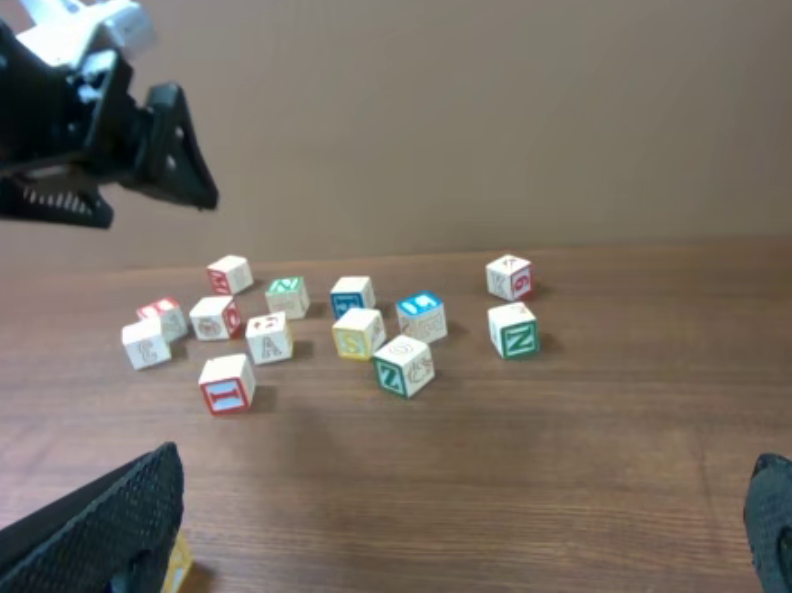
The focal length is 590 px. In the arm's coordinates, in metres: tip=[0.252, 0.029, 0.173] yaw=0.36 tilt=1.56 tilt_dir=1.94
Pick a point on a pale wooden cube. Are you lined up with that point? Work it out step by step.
Pale wooden cube: at (359, 332)
Going straight down, the gripper lands: below the picture
Error right in the picture: about -0.104 m
Error up in the picture: about 0.323 m
Picture right, in the arm's axes = (cos(yaw), sin(yaw)) = (cos(0.36), sin(0.36)) = (0.936, 0.352)
Picture up, in the arm's axes = (-sin(yaw), cos(yaw)) = (-0.352, 0.936)
Move = error right * picture right + error up * picture up = -0.104 * (0.936, 0.352) + 0.323 * (-0.352, 0.936) = (-0.211, 0.266) m
New position = tip + move = (0.252, 0.029) + (-0.211, 0.266) = (0.041, 0.295) m
Distance to move = sqrt((-0.211)^2 + 0.266^2) = 0.340 m
Lined up (within 0.02 m)? 0.340 >= 0.02, so no
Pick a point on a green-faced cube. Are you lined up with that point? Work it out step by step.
Green-faced cube: at (513, 323)
Going straight down, the gripper lands: below the picture
Error right in the picture: about 0.017 m
Error up in the picture: about 0.311 m
Picture right, in the arm's axes = (cos(yaw), sin(yaw)) = (cos(0.36), sin(0.36)) = (0.936, 0.352)
Picture up, in the arm's axes = (-sin(yaw), cos(yaw)) = (-0.352, 0.936)
Move = error right * picture right + error up * picture up = 0.017 * (0.936, 0.352) + 0.311 * (-0.352, 0.936) = (-0.094, 0.297) m
New position = tip + move = (0.252, 0.029) + (-0.094, 0.297) = (0.158, 0.326) m
Distance to move = sqrt((-0.094)^2 + 0.297^2) = 0.312 m
Lined up (within 0.02 m)? 0.312 >= 0.02, so no
